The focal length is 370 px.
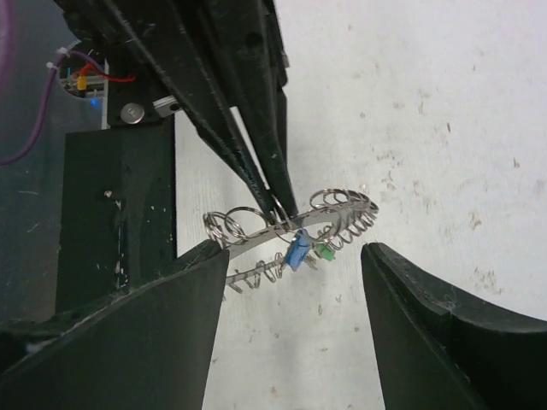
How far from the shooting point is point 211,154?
46.8 cm

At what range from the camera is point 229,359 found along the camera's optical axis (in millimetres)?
402

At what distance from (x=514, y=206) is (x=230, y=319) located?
35.8cm

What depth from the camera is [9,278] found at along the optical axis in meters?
0.443

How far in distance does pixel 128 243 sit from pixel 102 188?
0.078m

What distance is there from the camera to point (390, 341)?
10.2 centimetres

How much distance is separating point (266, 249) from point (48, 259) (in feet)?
0.831

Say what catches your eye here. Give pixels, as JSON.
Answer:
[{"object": "keyring", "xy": [252, 232]}, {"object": "blue-tagged key", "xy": [298, 249]}, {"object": "green tag", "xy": [326, 254]}]

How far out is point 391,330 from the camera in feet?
0.326

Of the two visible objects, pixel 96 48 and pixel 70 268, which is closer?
pixel 70 268

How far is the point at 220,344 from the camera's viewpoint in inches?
16.02

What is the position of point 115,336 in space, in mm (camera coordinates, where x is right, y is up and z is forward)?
(-27, -22, 64)

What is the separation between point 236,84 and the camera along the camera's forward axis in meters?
0.158

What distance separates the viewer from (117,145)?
478mm

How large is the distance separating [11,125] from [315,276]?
434 millimetres

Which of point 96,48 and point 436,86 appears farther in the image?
point 96,48

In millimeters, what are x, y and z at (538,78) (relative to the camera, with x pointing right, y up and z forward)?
(353, 169, 465)
